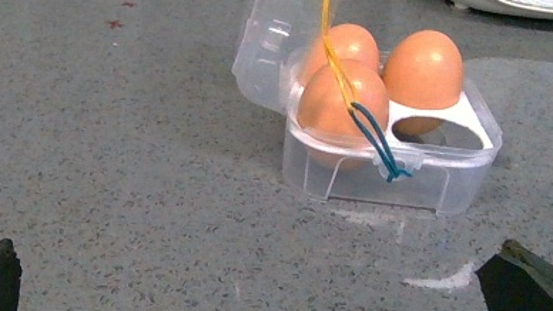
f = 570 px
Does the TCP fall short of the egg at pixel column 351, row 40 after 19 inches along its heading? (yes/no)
No
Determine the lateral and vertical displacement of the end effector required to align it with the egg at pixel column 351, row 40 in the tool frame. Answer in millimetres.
Go 70 millimetres to the right and 32 millimetres down.
